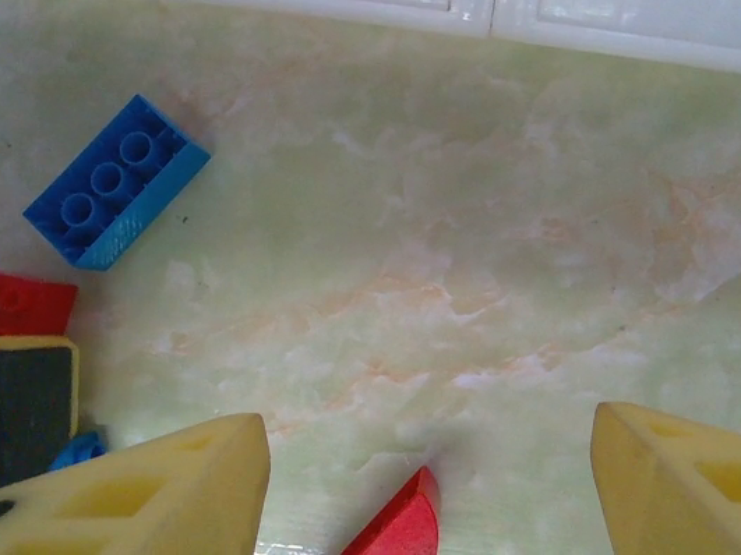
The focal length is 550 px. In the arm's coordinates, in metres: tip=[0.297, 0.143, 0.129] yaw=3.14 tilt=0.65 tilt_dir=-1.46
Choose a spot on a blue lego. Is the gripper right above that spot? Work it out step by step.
Blue lego: pixel (140, 163)
Going straight down, the gripper lands at: (454, 379)
Offset right in the picture ≈ -0.115 m
Offset up in the picture ≈ 0.084 m
Picture right, in the arm's axes = (cos(yaw), sin(yaw)) = (cos(3.14), sin(3.14)) = (-1.000, 0.002)
Picture up, in the arm's axes = (-sin(yaw), cos(yaw)) = (-0.002, -1.000)
Move = offset right × picture right + offset up × picture up = -0.115 × (-1.000, 0.002) + 0.084 × (-0.002, -1.000) = (0.115, -0.084) m
New position = tip + move = (0.297, 0.143) + (0.115, -0.084) = (0.412, 0.059) m
Length of the move = √(0.115² + (-0.084)²) = 0.142 m
Lined up (within 0.02 m)? 0.142 ≥ 0.02, so no
